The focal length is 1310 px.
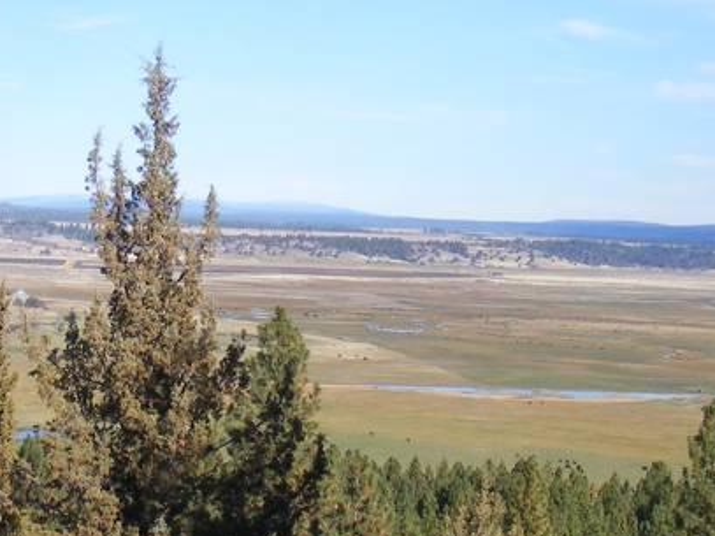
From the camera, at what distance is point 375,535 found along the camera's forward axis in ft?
116

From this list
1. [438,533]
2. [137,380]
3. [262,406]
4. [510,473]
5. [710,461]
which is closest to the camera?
[137,380]

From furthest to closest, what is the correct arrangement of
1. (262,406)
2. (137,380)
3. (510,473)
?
(510,473) > (262,406) > (137,380)

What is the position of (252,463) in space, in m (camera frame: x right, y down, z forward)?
(-1.70, 3.15, 21.03)

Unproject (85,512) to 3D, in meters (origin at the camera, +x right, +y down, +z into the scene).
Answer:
(-3.93, 3.55, 18.57)

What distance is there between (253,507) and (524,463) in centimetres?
2781

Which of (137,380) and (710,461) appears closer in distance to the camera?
(137,380)

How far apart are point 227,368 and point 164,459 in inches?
72.2

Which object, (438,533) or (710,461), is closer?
(710,461)

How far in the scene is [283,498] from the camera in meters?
21.1

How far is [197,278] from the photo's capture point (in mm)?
20590

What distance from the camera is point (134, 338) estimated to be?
19.4 meters

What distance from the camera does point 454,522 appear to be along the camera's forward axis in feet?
126

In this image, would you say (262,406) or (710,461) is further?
(710,461)

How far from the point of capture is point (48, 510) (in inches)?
749

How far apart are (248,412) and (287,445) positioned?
171cm

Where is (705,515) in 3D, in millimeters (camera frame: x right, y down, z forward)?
(8245, 5996, 32998)

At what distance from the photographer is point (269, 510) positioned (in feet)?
68.5

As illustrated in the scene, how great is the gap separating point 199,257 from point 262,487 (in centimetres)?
389

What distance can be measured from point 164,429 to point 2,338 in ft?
11.0

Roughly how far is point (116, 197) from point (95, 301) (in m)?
2.01

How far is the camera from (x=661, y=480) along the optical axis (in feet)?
232

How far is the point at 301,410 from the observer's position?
23.2m
